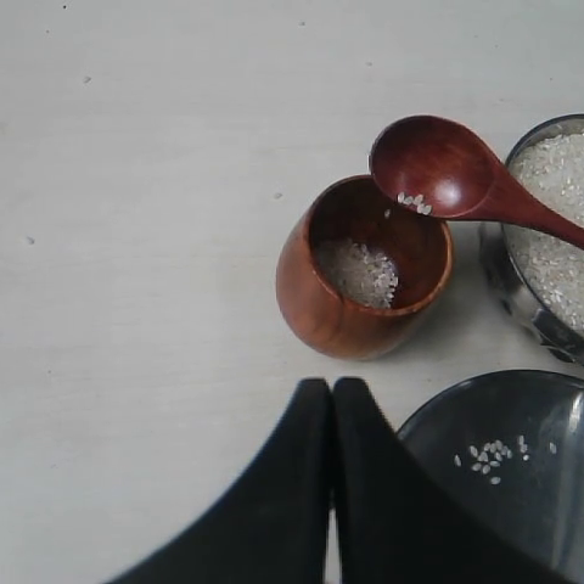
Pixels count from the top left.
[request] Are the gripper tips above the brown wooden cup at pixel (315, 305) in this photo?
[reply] no
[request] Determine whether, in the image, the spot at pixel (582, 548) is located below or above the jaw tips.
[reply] below
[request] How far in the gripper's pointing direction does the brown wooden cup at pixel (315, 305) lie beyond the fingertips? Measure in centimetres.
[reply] 12.4 centimetres
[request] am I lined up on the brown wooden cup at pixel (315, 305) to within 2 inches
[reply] yes
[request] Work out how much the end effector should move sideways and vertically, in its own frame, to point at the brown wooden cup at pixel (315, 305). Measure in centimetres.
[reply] 0.5 centimetres left, then 3.1 centimetres down
